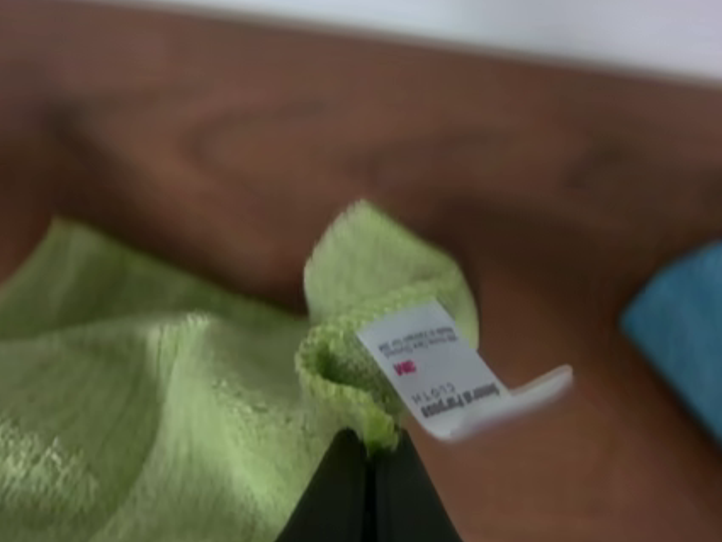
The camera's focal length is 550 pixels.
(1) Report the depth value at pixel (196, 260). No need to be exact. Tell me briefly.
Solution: Estimated at 32cm.
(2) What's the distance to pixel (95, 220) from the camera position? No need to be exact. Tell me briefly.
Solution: About 33cm from the camera.
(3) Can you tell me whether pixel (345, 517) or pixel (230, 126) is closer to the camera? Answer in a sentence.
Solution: It's pixel (345, 517).
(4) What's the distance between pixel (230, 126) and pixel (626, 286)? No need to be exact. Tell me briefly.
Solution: Looks like 26cm.
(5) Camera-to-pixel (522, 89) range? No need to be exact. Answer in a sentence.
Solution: Its depth is about 36cm.
